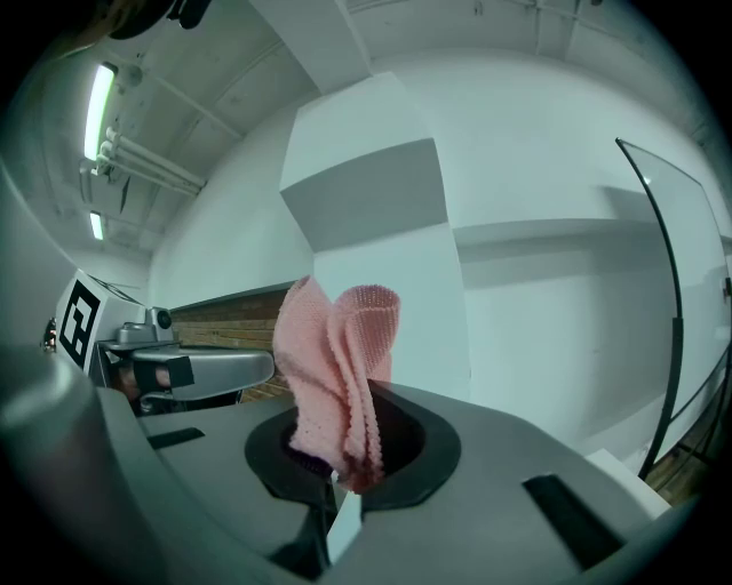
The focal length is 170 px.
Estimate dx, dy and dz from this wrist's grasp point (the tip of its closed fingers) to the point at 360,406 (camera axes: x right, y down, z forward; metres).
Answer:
(0.004, 0.009, -0.023)

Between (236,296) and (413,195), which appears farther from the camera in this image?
(236,296)

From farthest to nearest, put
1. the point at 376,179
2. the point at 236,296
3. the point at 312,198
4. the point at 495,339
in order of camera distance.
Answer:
1. the point at 236,296
2. the point at 495,339
3. the point at 312,198
4. the point at 376,179

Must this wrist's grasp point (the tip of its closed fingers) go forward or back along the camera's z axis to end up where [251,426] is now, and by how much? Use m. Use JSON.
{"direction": "back", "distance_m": 0.060}

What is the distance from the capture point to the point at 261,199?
76.7cm

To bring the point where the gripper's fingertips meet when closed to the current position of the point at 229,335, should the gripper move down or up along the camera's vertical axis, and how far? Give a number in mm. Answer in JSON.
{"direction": "down", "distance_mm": 224}

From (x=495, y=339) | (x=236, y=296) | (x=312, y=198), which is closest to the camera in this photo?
(x=312, y=198)

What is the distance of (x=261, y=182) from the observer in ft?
2.63

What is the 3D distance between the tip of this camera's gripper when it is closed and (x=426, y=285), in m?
0.33

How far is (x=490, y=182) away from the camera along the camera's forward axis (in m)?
0.39

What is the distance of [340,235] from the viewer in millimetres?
471

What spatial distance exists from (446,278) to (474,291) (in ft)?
0.72

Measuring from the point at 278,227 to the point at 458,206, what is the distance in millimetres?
687

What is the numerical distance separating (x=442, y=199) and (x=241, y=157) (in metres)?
1.60

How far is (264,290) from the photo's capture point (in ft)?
2.40

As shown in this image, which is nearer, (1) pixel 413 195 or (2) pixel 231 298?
(1) pixel 413 195

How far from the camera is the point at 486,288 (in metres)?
0.51

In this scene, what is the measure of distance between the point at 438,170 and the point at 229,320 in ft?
4.22

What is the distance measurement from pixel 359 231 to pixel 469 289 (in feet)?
1.31

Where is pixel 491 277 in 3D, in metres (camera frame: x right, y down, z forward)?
(0.420, -0.050, 0.504)

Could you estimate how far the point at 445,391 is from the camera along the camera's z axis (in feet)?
1.14

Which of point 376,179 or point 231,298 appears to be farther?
point 231,298

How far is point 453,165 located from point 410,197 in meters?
0.24

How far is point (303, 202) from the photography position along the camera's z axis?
1.373ft

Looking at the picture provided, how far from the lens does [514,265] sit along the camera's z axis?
48.0 centimetres

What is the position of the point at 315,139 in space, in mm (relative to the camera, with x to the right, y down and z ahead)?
(-149, -446, 398)

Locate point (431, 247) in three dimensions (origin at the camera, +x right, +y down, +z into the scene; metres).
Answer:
(0.161, -0.110, 0.401)
